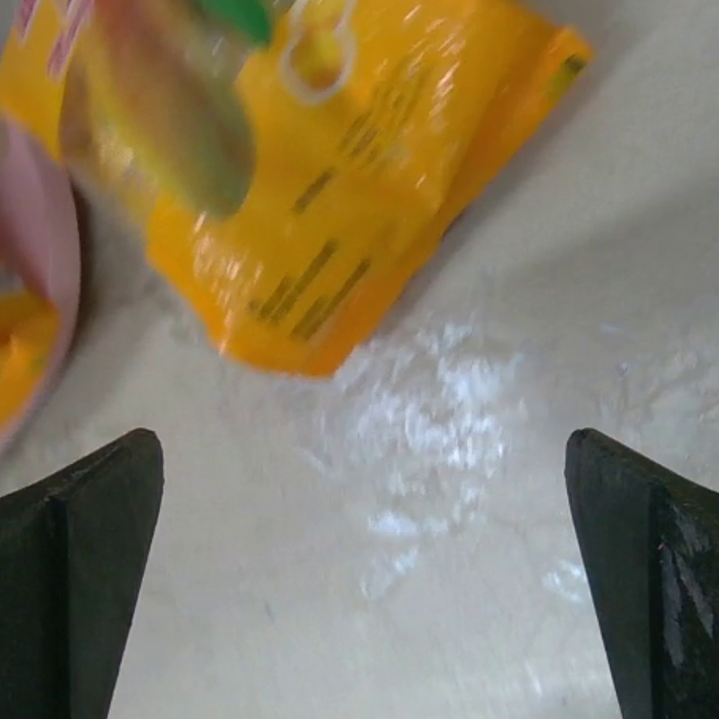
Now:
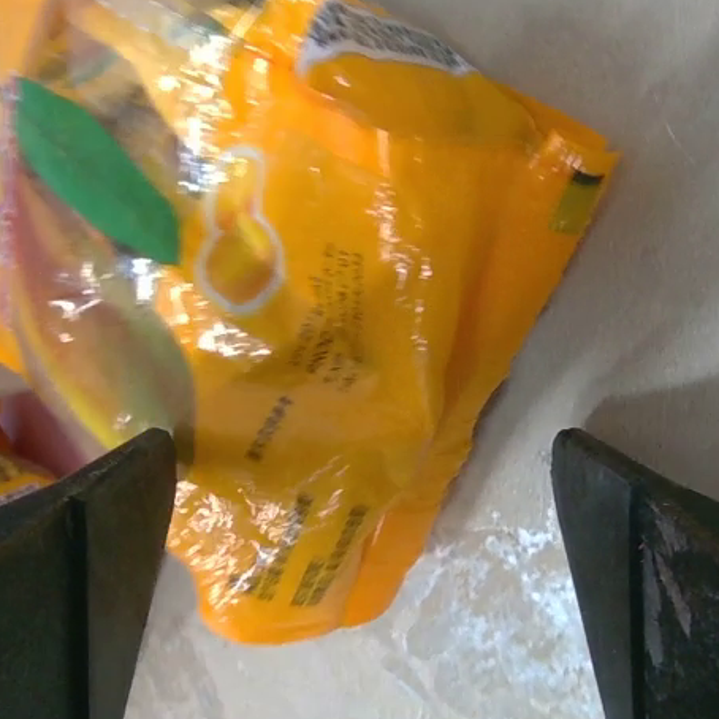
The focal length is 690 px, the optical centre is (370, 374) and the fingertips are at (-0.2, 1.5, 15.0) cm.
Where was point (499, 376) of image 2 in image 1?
[472, 196]
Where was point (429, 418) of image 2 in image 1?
[434, 205]
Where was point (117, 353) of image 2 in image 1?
[189, 112]
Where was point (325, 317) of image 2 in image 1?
[376, 117]
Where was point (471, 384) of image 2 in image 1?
[468, 185]
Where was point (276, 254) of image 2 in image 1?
[344, 64]
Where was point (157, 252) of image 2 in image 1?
[249, 37]
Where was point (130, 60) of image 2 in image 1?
out of view
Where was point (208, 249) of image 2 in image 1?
[293, 44]
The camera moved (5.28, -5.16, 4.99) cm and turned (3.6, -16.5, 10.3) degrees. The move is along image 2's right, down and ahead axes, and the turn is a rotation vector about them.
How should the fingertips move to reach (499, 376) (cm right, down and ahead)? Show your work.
Match in image 1: (472, 196)
Lens distortion: small
Corrected for the turn = (472, 196) rotated by (-3.6, 16.5, -10.3) degrees = (652, 194)
Parallax in y = 194 - 376 = -182 px
Pixels from centre = 194 - 374 = -180 px
Depth = (focal length × move down - pixels from centre × move ahead) / parallax = (690 × (-5.16) - (-180) × 4.99) / (-182) = (-3560.4 - (-898.2)) / (-182) = -2662.2 / (-182) = 14.6 cm
Right of the camera = (x - centre x) × depth / focal length = (499 - 370) × 14.6 / 690 = 2.7 cm
Down from the camera = (y - centre y) × depth / focal length = (376 - 374) × 14.6 / 690 = 0.0 cm
Offset = (right, down, depth) - fingertips = (2.7, 0.0, 14.6) - (-0.2, 1.5, 15.0) = (2.9, -1.5, -0.4) cm
Between the fingers? maybe
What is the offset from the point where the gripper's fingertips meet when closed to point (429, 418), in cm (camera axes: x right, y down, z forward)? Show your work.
Match in image 1: (434, 205)
Lens distortion: small
Corrected for the turn = (434, 205) rotated by (-3.6, 16.5, -10.3) degrees = (612, 213)
Parallax in y = 213 - 418 = -205 px
Pixels from centre = 213 - 374 = -161 px
Depth = (focal length × move down - pixels from centre × move ahead) / parallax = (690 × (-5.16) - (-161) × 4.99) / (-205) = (-3560.4 - (-803.39)) / (-205) = -2757.01 / (-205) = 13.4 cm
Right of the camera = (x - centre x) × depth / focal length = (429 - 370) × 13.4 / 690 = 1.1 cm
Down from the camera = (y - centre y) × depth / focal length = (418 - 374) × 13.4 / 690 = 0.9 cm
Offset = (right, down, depth) - fingertips = (1.1, 0.9, 13.4) - (-0.2, 1.5, 15.0) = (1.3, -0.6, -1.6) cm
Between the fingers? maybe
